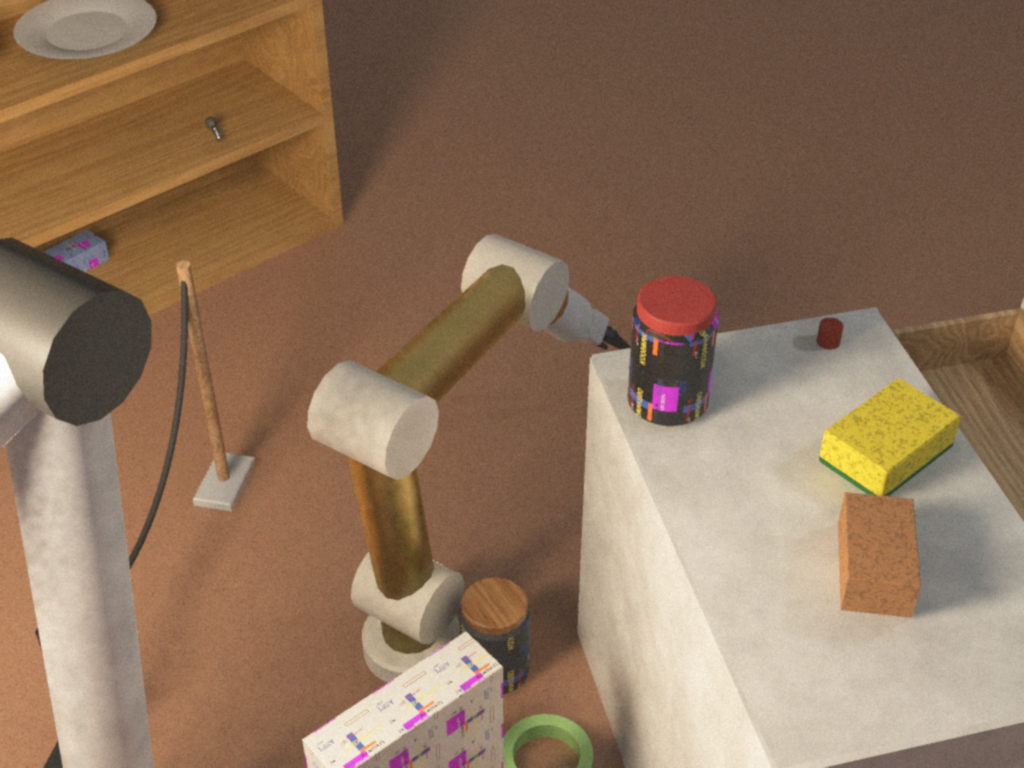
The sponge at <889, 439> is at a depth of 1.3 meters.
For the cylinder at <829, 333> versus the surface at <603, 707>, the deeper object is the surface at <603, 707>.
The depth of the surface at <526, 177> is 2.5 meters.
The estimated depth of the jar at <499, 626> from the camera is 1.6 meters.
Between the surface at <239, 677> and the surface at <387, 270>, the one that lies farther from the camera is the surface at <387, 270>.
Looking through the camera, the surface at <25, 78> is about 1.9 meters away.
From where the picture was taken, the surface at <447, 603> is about 1.7 meters away.
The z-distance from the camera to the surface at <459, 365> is 1.6 meters.
